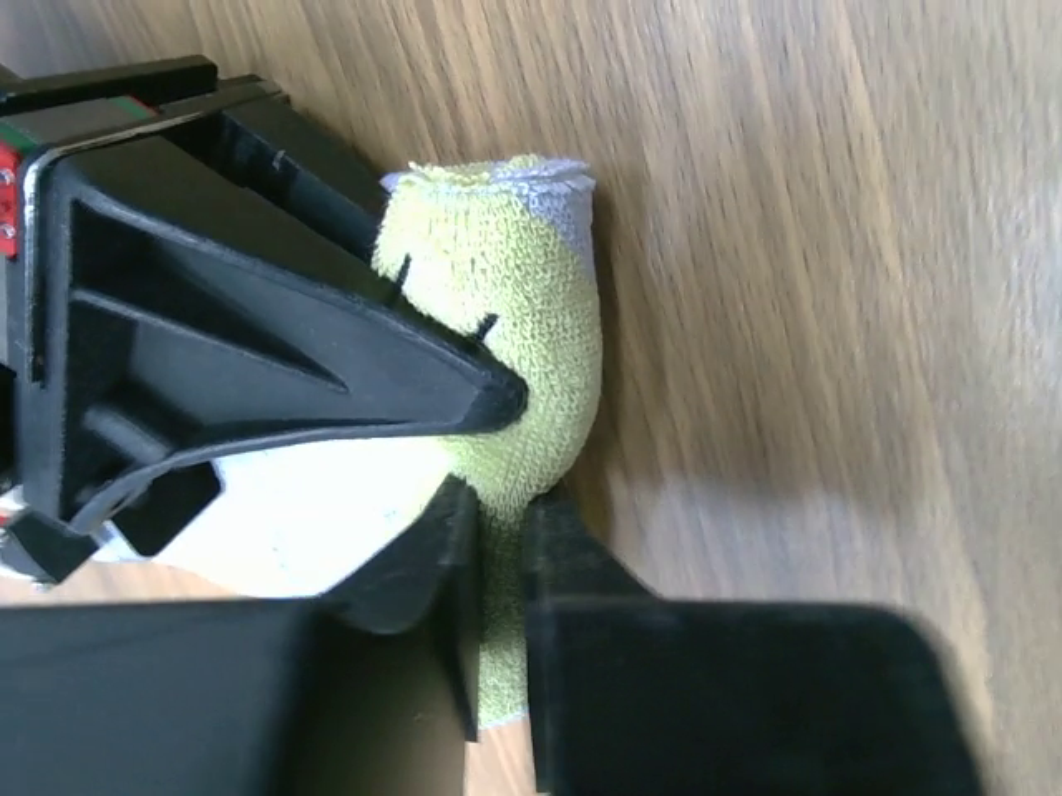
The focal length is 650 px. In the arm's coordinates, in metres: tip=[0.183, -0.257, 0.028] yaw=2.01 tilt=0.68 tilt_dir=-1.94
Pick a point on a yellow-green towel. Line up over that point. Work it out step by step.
Yellow-green towel: pixel (516, 317)
Where the gripper would land: (542, 450)
Offset right in the picture: about 0.013 m, ignoring height (the point only appears left of the landing spot because of the viewpoint)
Offset up in the picture: about 0.045 m
Picture right, in the arm's axes = (cos(yaw), sin(yaw)) = (cos(2.01), sin(2.01)) = (-0.425, 0.905)
Picture up, in the arm's axes = (-sin(yaw), cos(yaw)) = (-0.905, -0.425)
Move = offset right * picture right + offset up * picture up = 0.013 * (-0.425, 0.905) + 0.045 * (-0.905, -0.425) = (-0.046, -0.007) m
New position = tip + move = (0.183, -0.257) + (-0.046, -0.007) = (0.137, -0.264) m
Length of the move = sqrt((-0.046)^2 + (-0.007)^2) = 0.047 m
Lined up already (within 0.02 m)? 0.047 >= 0.02, so no
